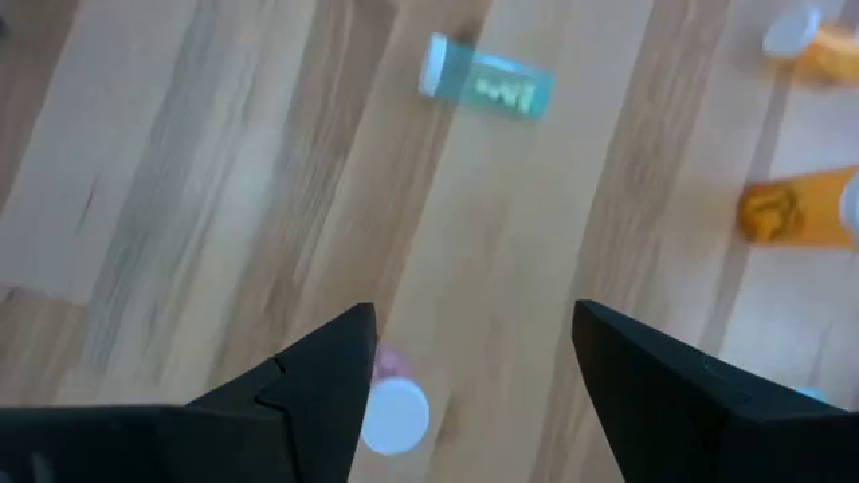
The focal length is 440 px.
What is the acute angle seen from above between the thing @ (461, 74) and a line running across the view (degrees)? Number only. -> 10
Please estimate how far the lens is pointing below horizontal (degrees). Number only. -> 80
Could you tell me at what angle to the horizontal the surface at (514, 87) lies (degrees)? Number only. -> 12
